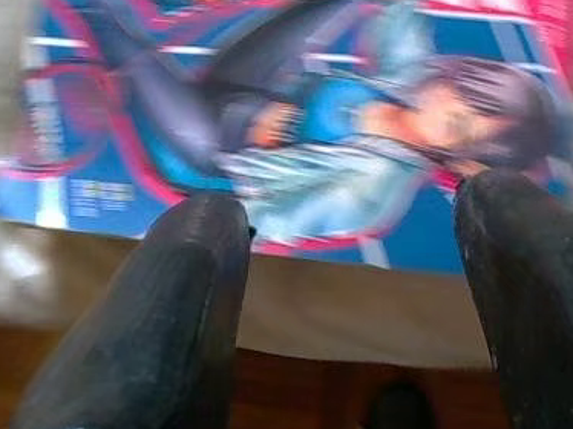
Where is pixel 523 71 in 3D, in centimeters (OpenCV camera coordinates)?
(8.7, -5.3, 21.5)

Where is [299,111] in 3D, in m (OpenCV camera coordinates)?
(0.005, -0.039, 0.229)

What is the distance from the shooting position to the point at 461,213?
96 mm

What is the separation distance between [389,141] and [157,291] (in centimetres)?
16.6

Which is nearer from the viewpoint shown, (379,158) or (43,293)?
(379,158)

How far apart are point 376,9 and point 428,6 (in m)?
0.02

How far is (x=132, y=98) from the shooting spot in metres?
0.25

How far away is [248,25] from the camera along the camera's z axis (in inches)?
9.29

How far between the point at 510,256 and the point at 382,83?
0.16 meters

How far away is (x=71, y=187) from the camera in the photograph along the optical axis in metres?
0.25

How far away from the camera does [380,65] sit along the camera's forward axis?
0.734ft

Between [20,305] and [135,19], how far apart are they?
5.62 inches

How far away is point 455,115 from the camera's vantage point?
0.22 metres

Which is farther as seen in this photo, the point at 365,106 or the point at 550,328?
the point at 365,106

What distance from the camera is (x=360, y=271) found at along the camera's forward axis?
255 millimetres

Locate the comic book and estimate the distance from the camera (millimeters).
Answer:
[299,63], 230 millimeters

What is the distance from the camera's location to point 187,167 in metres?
0.24

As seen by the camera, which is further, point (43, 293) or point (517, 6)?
point (43, 293)
